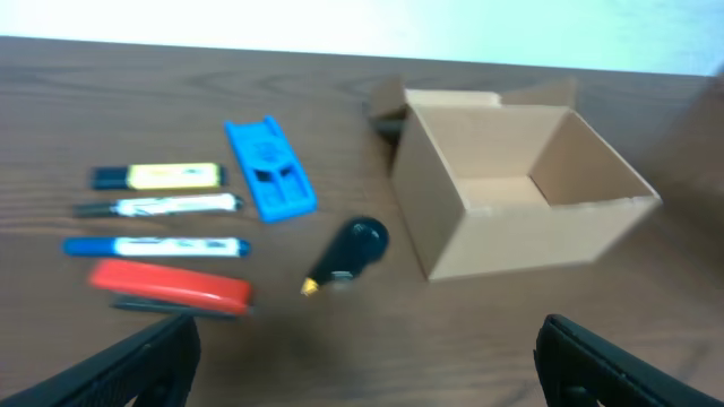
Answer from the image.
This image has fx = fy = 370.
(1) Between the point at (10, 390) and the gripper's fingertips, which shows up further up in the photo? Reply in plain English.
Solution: The gripper's fingertips are further up in the photo.
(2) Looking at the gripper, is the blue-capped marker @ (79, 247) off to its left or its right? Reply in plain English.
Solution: Horizontally, the blue-capped marker @ (79, 247) is offset from the gripper to the left.
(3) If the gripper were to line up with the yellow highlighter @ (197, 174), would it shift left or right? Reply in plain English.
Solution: Relative to the end effector, the yellow highlighter @ (197, 174) falls on the left.
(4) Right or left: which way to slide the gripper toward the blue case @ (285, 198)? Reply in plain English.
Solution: The lateral correction needed for the blue case @ (285, 198) is to the left.
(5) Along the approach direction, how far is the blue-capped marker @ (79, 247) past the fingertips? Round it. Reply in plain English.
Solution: The approach-axis offset between the TCP and the blue-capped marker @ (79, 247) is 17 cm.
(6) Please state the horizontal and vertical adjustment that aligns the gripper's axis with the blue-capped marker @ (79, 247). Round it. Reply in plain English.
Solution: The in-plane displacement from the gripper axis to the blue-capped marker @ (79, 247) amounts to 23 cm to the left and 9 cm down.
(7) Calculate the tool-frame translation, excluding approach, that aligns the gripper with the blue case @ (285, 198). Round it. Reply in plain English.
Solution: To center the blue case @ (285, 198) on the tool axis, the gripper moves 8 cm to the left and 8 cm down.
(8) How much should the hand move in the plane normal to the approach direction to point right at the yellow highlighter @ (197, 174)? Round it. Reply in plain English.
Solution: The in-plane displacement from the gripper axis to the yellow highlighter @ (197, 174) amounts to 16 cm to the left and 6 cm down.
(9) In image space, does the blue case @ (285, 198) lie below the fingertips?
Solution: No.
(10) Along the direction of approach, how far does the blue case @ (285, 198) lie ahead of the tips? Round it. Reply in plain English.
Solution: Depth-wise, along the approach, the blue case @ (285, 198) lies in front of the fingers by 24 cm.
